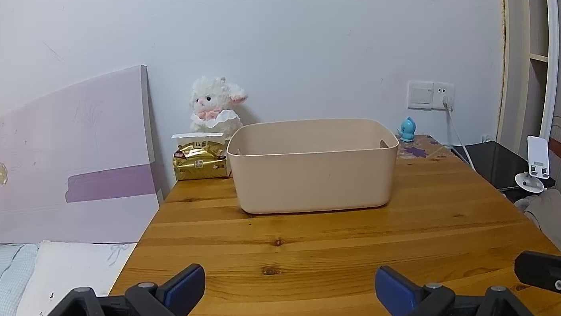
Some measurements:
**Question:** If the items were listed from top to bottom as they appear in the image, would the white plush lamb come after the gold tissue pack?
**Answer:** No

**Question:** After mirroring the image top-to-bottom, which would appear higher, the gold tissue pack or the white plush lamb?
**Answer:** The gold tissue pack

